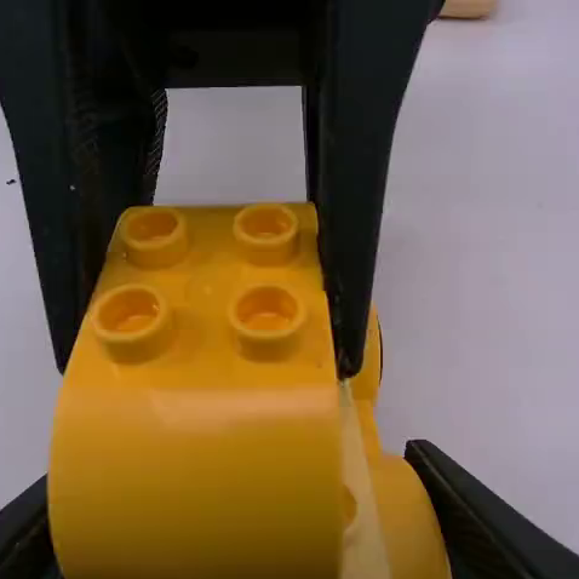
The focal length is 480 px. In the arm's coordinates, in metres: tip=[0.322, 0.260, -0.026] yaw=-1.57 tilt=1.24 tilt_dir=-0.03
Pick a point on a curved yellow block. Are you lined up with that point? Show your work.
Curved yellow block: at (198, 483)
Going straight down, the gripper lands at: (261, 470)
Offset right in the image ~ -0.010 m
Offset up in the image ~ -0.019 m
Image right, in the arm's axes = (cos(yaw), sin(yaw)) = (cos(-1.57), sin(-1.57)) = (0.001, -1.000)
Image up, in the arm's axes = (-sin(yaw), cos(yaw)) = (1.000, 0.001)
Move = offset right * image right + offset up * image up = -0.010 * (0.001, -1.000) + (-0.019) * (1.000, 0.001) = (-0.019, 0.010) m
Target = tip + move = (0.322, 0.260) + (-0.019, 0.010) = (0.303, 0.270) m
Distance to move = sqrt((-0.019)**2 + 0.010**2) = 0.021 m
Lined up (within 0.02 m)? 0.021 >= 0.02, so no
